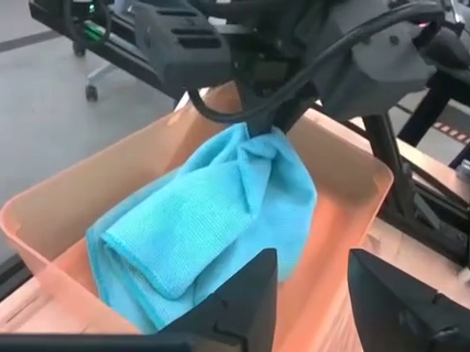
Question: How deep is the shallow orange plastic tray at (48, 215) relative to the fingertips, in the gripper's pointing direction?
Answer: ~11.0cm.

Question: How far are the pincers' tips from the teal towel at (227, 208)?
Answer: ~14.5cm.

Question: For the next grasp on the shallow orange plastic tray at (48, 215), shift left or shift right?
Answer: Left.

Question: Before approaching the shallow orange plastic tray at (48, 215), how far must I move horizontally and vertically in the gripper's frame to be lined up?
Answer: Left by 15.6cm, down by 3.1cm.

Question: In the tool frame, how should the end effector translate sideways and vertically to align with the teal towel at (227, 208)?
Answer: Left by 4.7cm, down by 3.6cm.

